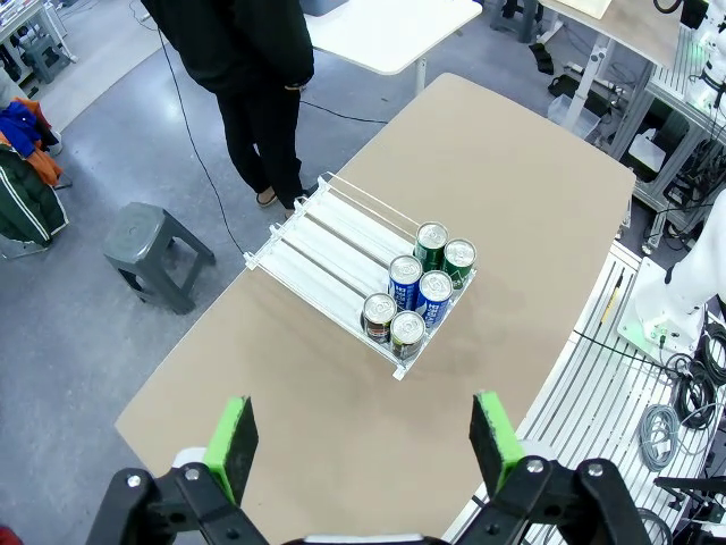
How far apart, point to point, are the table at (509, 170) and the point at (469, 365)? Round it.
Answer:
Around 0.5 m, point to point.
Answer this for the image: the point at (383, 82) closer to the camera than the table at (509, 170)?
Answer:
no
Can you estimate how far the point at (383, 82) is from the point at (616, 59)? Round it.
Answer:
Looks like 1.9 m.
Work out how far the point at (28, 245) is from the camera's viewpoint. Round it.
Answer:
I'd say 1.9 m.
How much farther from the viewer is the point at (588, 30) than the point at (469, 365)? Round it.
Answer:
Close to 1.9 m.
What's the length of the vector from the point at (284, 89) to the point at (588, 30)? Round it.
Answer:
About 2.9 m apart.
